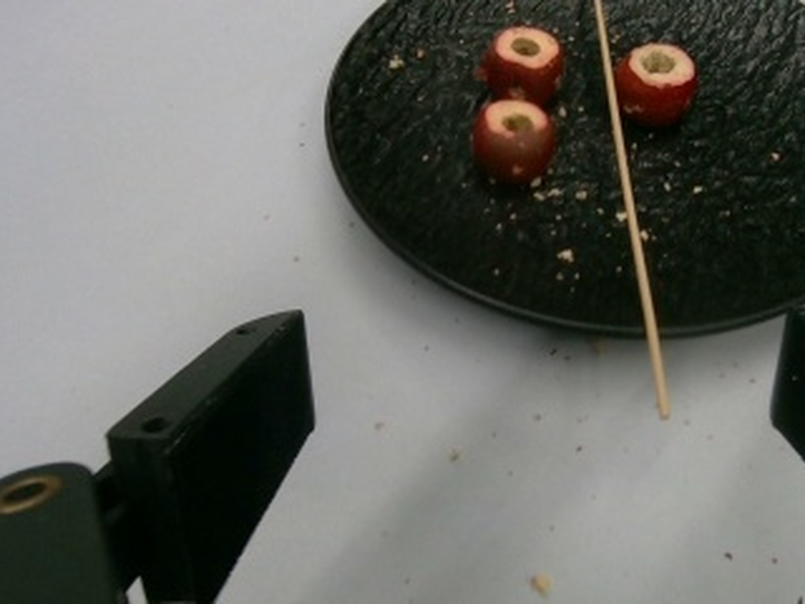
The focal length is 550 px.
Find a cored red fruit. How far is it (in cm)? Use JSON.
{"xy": [657, 69], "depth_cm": 21.0}
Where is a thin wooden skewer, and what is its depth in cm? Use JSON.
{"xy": [602, 28], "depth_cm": 23.5}
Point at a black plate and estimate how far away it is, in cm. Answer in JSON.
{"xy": [768, 182], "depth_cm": 19.4}
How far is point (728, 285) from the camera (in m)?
0.16
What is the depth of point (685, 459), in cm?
15.6
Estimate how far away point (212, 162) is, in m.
0.22
